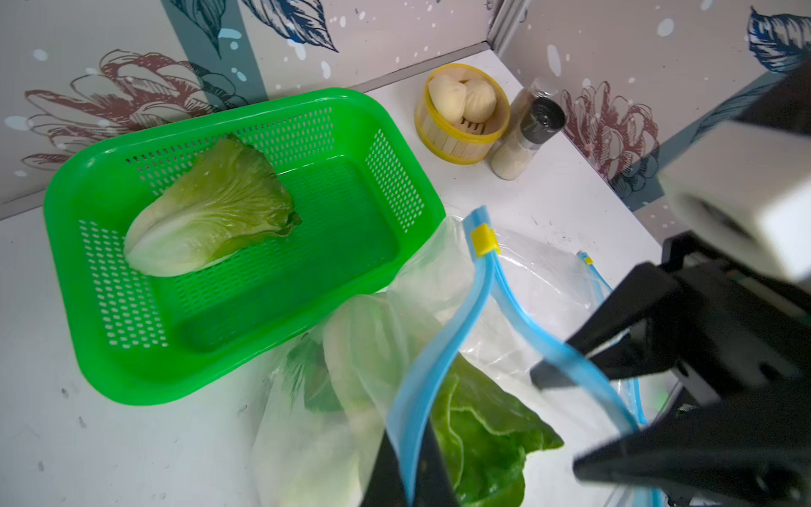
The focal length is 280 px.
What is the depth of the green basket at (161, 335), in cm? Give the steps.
True size ≈ 26.5 cm
Opposite edges: (172, 123), (289, 338)
Size in the image = √((289 − 172)² + (338 − 123)²) = 245 px
Distance from the camera = focal length × true size ÷ size in the image = 280 × 26.5 ÷ 245 = 30.3 cm
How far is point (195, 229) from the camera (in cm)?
30.3
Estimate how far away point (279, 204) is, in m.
0.33
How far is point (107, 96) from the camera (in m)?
0.36
